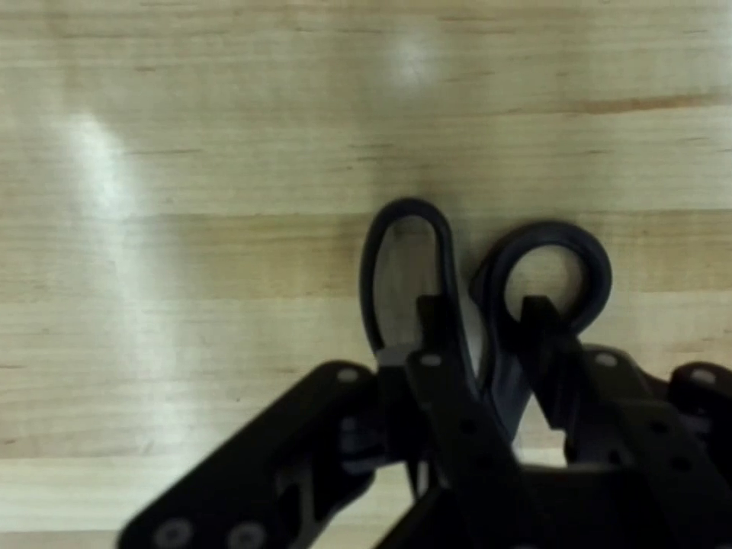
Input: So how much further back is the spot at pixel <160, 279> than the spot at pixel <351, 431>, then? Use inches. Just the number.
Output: 2.5
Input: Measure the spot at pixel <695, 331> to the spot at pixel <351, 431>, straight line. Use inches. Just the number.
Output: 5.0
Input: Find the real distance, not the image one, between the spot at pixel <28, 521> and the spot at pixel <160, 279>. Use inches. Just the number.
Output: 3.8
